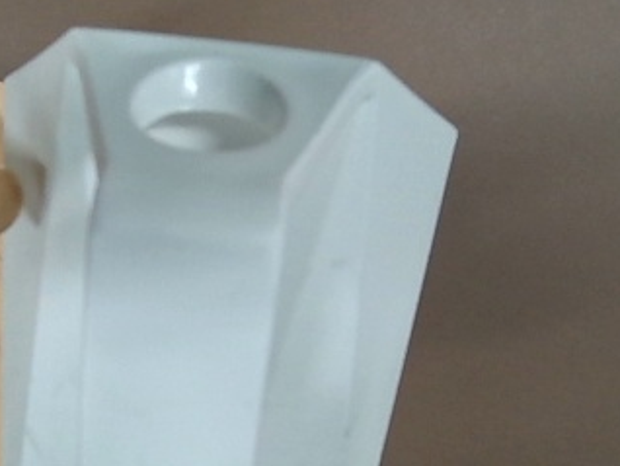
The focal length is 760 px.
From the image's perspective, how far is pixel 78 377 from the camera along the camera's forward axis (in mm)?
100

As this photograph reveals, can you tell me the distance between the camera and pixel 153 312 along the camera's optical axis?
0.321 feet

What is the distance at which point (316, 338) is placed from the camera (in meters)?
0.109

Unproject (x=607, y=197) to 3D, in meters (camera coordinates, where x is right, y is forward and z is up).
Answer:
(0.162, 0.436, 0.018)

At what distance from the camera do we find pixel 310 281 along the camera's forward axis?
10.6 cm

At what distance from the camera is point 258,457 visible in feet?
0.347

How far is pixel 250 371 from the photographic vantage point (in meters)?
0.101

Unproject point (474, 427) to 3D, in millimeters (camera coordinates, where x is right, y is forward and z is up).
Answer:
(92, 431, -110)

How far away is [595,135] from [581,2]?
0.230ft

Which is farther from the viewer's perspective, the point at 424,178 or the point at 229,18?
the point at 229,18

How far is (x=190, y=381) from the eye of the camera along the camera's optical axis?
10.0 centimetres

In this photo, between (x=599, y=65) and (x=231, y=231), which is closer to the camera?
(x=231, y=231)

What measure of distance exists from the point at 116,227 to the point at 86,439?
30mm

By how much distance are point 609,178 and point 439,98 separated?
106mm

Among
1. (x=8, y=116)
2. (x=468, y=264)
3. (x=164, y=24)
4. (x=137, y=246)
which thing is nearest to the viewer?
(x=137, y=246)

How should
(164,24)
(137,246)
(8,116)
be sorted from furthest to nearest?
(164,24)
(8,116)
(137,246)

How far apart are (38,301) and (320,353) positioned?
4.1 cm

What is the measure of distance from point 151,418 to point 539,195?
361 mm

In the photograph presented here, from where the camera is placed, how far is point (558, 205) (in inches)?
16.96

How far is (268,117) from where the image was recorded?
4.30 inches

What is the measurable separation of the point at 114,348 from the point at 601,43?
0.394 m

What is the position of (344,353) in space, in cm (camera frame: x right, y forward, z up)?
(0.5, 11.4, -1.8)

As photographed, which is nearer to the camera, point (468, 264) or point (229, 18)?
point (229, 18)
